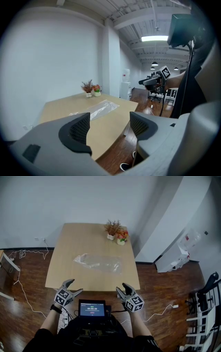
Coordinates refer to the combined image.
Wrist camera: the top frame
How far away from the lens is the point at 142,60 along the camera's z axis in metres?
4.580

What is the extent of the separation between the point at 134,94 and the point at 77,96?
2.957 m

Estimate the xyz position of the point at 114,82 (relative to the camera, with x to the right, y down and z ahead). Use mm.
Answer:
(124, -139, 1488)

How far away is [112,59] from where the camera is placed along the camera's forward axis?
133.1 cm

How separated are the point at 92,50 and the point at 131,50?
302.2cm

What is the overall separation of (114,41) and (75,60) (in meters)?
1.284

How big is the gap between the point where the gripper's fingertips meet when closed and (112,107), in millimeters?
467

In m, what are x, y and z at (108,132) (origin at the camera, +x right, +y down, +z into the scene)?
(-0.005, 0.291, 0.270)

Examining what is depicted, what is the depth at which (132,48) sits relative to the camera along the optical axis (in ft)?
8.595

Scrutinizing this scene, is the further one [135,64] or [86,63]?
[135,64]

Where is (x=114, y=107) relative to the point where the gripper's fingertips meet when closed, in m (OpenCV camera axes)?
(0.047, 0.168, 0.443)

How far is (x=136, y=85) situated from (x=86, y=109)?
177.34 inches

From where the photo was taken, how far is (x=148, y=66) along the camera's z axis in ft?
14.420

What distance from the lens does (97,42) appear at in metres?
1.155

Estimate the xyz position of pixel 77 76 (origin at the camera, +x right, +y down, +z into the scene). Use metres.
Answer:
(-0.669, -0.220, 0.959)

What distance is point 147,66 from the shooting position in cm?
446.8

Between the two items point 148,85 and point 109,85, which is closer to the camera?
point 148,85

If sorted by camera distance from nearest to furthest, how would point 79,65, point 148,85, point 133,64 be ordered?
point 148,85 < point 79,65 < point 133,64

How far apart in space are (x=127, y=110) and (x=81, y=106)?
0.537 metres

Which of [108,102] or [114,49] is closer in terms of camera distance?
[108,102]

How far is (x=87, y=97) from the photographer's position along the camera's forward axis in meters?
0.805

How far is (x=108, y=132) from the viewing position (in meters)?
0.270

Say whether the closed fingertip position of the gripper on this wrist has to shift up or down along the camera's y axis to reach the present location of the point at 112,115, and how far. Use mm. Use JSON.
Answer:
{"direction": "down", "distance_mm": 200}

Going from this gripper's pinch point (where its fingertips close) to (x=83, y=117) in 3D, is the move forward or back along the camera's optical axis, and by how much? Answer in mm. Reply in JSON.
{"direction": "back", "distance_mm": 43}

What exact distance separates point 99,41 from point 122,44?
1519 millimetres

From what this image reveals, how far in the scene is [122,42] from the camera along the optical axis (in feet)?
6.813

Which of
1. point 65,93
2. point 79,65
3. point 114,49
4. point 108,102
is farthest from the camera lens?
point 114,49
